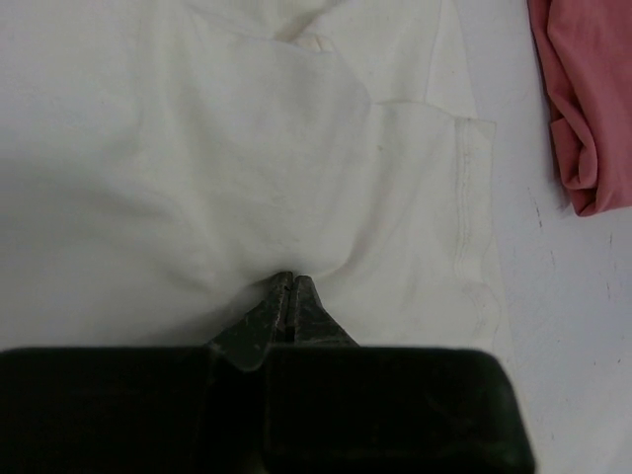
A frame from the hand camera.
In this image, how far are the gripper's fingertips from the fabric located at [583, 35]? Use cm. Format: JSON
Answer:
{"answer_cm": 26}
